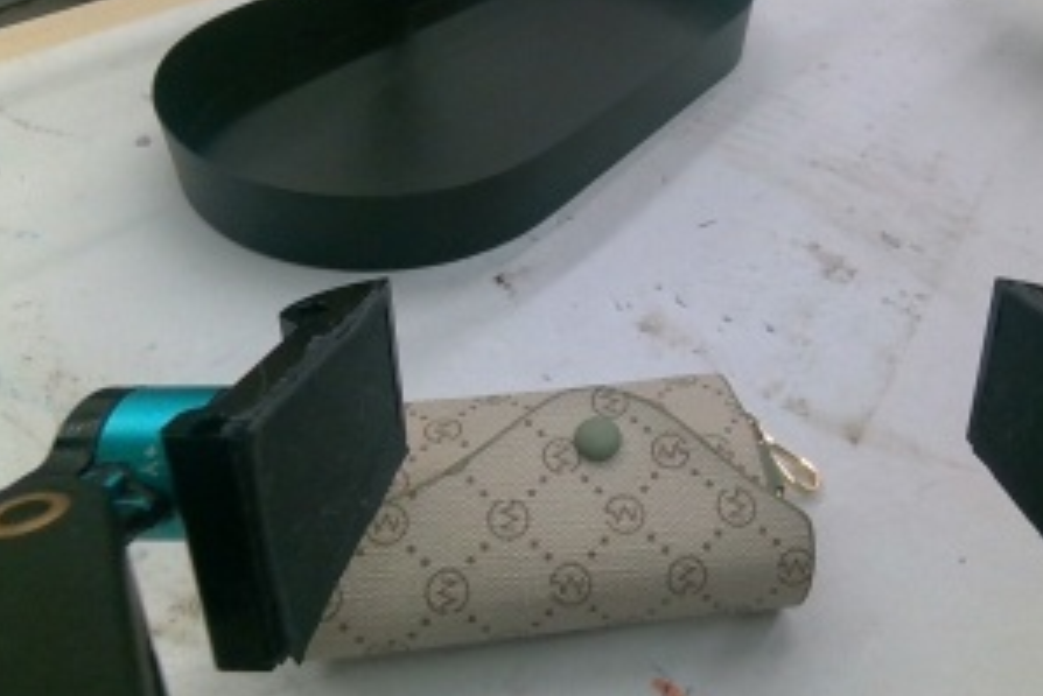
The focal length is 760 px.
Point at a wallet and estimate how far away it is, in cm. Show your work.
Position in the image: (579, 515)
Opposite edges: (538, 396), (566, 632)
Size in pixels = sqrt((566 - 538)^2 + (632 - 396)^2) = 238 px
Physical size ≈ 5.1 cm
Distance from the camera = focal length * physical size / size in pixels = 760 * 5.1 / 238 = 16.3 cm
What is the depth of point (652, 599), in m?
0.158
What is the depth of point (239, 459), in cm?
6.6
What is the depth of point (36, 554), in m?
0.058
